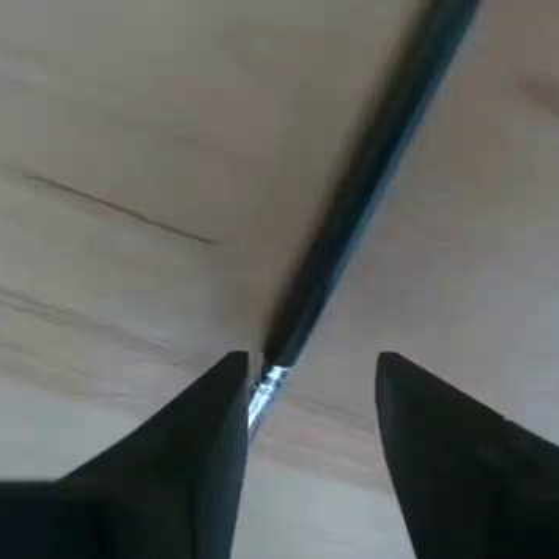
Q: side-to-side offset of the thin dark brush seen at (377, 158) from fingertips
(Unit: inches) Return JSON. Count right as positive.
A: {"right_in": 0.4}
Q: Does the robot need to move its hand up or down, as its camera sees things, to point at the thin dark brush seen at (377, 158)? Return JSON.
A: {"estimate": "up"}
